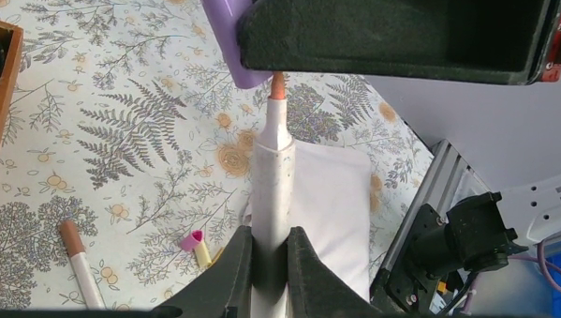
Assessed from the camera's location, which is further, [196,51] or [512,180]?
[512,180]

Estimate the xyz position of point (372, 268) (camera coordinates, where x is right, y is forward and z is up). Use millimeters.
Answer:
(121, 525, -145)

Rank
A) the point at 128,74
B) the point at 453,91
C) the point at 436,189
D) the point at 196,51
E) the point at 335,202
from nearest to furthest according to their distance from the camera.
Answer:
the point at 128,74 < the point at 335,202 < the point at 196,51 < the point at 436,189 < the point at 453,91

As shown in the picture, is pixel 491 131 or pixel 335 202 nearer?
pixel 335 202

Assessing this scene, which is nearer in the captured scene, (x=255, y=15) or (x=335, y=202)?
(x=255, y=15)

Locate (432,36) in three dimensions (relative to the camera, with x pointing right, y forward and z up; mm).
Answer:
(42, 113, 34)

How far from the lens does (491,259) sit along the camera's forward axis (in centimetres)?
47.5

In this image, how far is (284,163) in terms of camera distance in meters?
0.113

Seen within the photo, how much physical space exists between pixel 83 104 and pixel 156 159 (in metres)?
0.090

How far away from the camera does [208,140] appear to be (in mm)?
478

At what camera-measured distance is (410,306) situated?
518 mm

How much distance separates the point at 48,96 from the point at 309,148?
298mm

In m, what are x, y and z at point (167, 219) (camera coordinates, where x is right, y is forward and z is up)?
(-0.113, 0.399, -0.061)

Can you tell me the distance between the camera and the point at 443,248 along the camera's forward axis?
532 mm

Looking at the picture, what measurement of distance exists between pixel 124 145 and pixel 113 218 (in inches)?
3.19

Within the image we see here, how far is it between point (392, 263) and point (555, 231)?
195 mm

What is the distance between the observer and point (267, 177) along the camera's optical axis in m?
0.115

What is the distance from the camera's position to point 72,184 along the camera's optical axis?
14.36 inches

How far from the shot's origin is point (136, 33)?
0.498 metres

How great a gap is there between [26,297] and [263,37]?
313mm

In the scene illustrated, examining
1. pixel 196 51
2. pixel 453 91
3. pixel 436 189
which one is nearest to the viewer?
pixel 196 51

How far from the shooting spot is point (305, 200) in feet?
1.564
